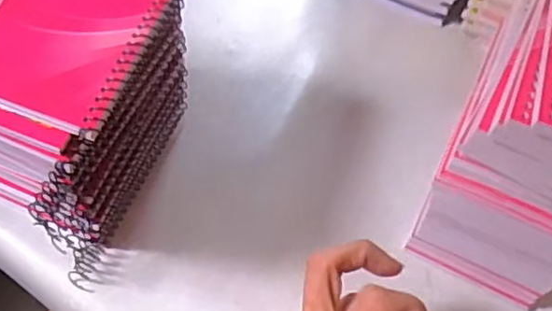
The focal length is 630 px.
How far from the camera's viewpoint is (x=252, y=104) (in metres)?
0.457

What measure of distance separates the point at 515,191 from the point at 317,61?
197 mm

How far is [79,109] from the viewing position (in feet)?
0.951

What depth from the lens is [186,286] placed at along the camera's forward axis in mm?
381

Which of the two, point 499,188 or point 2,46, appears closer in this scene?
point 2,46

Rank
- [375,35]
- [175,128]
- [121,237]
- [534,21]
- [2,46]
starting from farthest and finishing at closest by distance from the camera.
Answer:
[375,35]
[175,128]
[121,237]
[534,21]
[2,46]

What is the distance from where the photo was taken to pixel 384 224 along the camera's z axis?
0.422m

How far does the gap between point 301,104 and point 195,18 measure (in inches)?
4.23

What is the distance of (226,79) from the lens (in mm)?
462

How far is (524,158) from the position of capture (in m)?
0.317

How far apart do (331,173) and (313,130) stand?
0.121ft

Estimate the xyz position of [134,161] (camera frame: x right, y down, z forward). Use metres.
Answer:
(-0.089, 0.004, 0.385)

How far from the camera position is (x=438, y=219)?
37.7 centimetres

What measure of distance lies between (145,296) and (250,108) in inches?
6.18

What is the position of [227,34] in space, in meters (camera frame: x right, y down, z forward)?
(-0.039, -0.092, 0.488)

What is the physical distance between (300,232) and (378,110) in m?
0.117

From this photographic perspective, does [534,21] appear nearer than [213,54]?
Yes

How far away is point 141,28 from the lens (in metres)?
0.322

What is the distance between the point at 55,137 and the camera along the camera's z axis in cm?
28.7

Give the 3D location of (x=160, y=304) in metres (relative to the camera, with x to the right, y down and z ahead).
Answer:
(-0.071, 0.091, 0.371)

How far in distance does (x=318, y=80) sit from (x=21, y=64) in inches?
9.45

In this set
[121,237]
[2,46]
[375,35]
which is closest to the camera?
[2,46]

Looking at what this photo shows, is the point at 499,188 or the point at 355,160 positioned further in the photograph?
the point at 355,160
